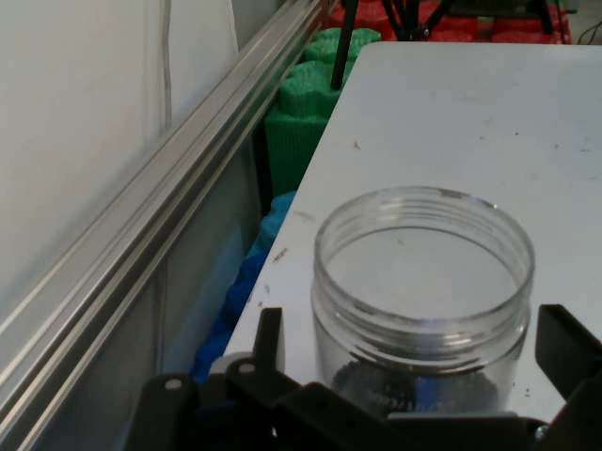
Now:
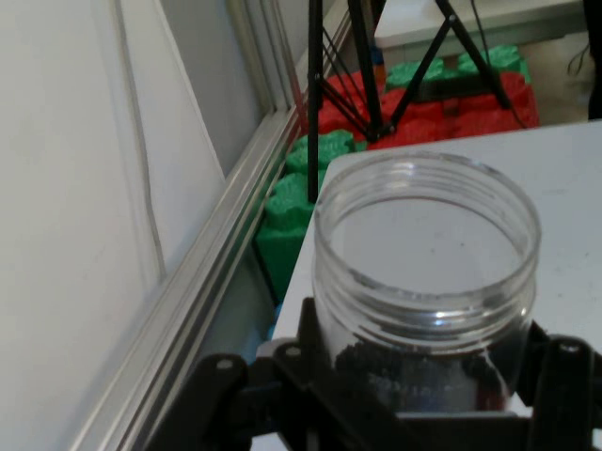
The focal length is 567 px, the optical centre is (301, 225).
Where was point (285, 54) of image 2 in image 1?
out of view
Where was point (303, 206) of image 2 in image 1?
[324, 91]
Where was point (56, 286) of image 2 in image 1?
[58, 89]
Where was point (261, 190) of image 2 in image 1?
[277, 70]
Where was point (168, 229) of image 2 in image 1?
[177, 80]
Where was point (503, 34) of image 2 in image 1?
out of view
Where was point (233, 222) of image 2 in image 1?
[250, 87]
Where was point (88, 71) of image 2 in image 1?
out of view
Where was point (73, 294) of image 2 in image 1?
[74, 107]
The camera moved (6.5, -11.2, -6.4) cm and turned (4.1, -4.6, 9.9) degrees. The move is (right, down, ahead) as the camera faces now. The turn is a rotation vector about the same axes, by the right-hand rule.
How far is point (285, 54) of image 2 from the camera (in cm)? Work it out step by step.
In image 1: out of view, so can't triangulate
Depth by eye ≈ 109.9 cm
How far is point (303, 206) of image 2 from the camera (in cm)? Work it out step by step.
In image 1: (324, 91)
Lens distortion: small
Without the rotation = (324, 91) rotated by (-4.1, 4.6, -9.9) degrees = (349, 127)
Parallax in y = 127 − 206 = -79 px
Pixels from centre = 127 − 225 = -98 px
Depth = (focal length × move down − pixels from centre × move ahead) / parallax = (567 × (-11.2) − (-98) × (-6.4)) / (-79) = (-6350.4 − 627.2) / (-79) = -6977.6 / (-79) = 88.3 cm
